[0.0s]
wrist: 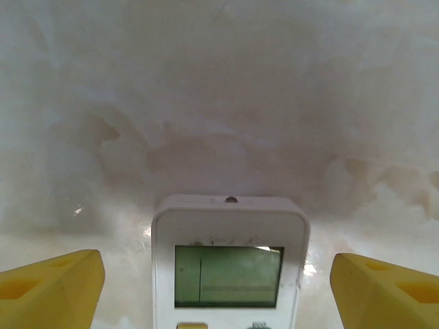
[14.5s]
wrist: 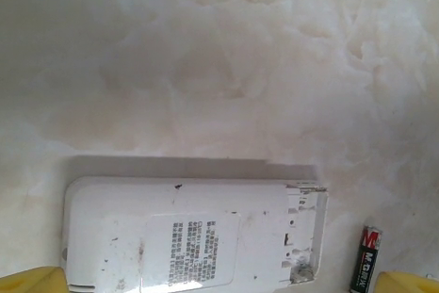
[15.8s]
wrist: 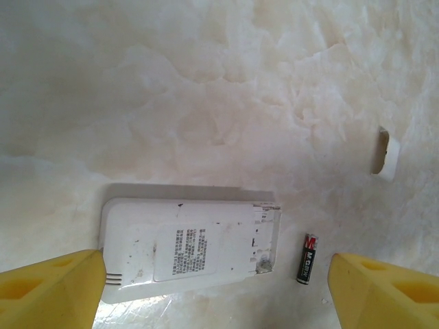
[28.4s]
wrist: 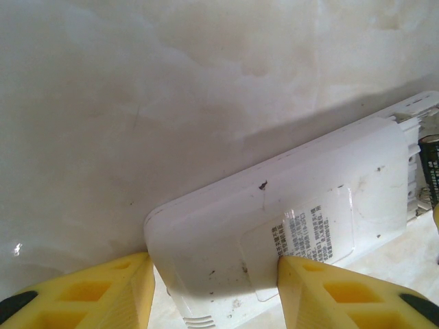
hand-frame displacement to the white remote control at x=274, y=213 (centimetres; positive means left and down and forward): [-1.8, -2.3, -0.1]
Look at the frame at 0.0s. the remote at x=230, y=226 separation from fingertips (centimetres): 1.5
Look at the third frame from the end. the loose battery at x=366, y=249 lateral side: right
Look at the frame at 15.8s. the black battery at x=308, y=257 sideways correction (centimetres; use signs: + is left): -8.0
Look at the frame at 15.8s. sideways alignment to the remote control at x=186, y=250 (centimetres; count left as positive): 1.8
